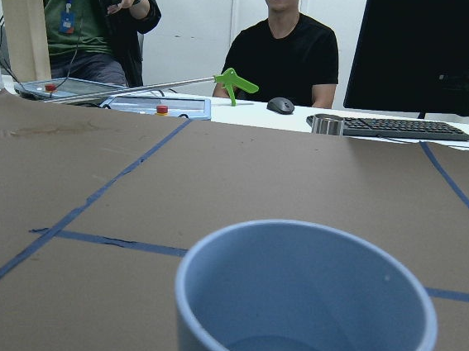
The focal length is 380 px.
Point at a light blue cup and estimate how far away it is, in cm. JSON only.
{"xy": [279, 295], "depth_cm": 15.8}
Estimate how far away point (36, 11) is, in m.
1.33
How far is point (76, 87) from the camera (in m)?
1.19
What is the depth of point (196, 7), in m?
2.46
